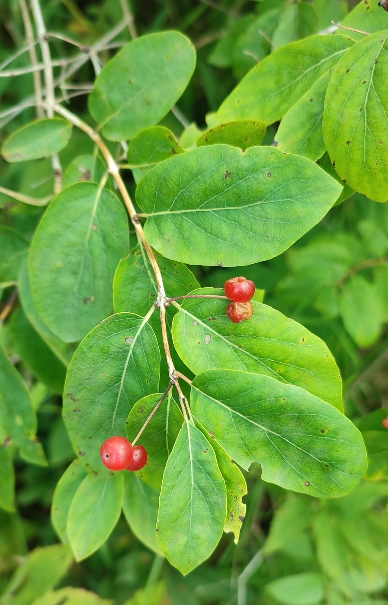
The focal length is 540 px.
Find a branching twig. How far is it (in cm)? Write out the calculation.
Position in the image: (139, 232)
Edges: (56, 103), (184, 415)
Span in the image = sqrt((184 - 56)^2 + (415 - 103)^2) = 337 px
Real span: about 10.2 cm
Distance from the camera = focal length * real span / span in the image = 540 * 10.2 / 337 = 16.3 cm
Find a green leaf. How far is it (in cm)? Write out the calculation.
Position in the image: (232, 204)
Edges: (145, 213), (339, 192)
Span in the image = sqrt((339 - 145)^2 + (213 - 192)^2) = 195 px
Real span: about 4.7 cm
Distance from the camera = focal length * real span / span in the image = 540 * 4.7 / 195 = 13.0 cm
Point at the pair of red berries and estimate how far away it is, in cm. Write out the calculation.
Position in the image: (122, 454)
Edges: (100, 449), (146, 460)
Span in the image = sqrt((146 - 100)^2 + (460 - 449)^2) = 47 px
Real span: about 1.1 cm
Distance from the camera = focal length * real span / span in the image = 540 * 1.1 / 47 = 12.6 cm
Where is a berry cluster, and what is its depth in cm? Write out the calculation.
Position in the image: (239, 298)
Edges: (239, 323), (240, 276)
Span in the image = sqrt((240 - 239)^2 + (323 - 276)^2) = 47 px
Real span: about 1.1 cm
Distance from the camera = focal length * real span / span in the image = 540 * 1.1 / 47 = 12.6 cm
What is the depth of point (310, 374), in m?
0.13
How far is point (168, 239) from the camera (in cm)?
14.2
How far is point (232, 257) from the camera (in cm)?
13.1
